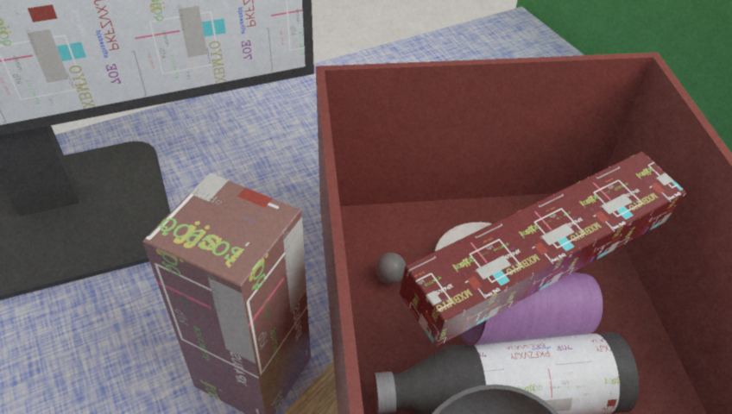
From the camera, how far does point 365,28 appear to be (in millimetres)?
2085

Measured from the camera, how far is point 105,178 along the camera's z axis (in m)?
0.658

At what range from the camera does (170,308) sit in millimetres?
429

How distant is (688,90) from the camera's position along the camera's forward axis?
28.66 inches

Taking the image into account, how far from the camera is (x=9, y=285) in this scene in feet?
1.856

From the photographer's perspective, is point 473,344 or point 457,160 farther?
point 457,160

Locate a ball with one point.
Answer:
(390,267)

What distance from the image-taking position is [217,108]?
2.482 feet

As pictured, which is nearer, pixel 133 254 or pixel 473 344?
pixel 473 344

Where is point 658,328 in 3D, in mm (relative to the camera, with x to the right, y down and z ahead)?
(258, 107, 563)

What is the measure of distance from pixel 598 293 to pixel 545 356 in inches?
2.57

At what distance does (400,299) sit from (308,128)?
258 millimetres

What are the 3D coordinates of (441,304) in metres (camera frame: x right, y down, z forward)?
(0.048, 0.061, 0.402)

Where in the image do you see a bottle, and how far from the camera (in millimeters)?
(525, 366), 466 millimeters

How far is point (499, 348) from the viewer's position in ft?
1.570

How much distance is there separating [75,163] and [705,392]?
630mm

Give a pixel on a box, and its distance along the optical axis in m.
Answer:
(235,291), 0.367 m

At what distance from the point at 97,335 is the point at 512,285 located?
35.5 centimetres

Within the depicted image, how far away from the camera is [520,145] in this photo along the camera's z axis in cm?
61.5
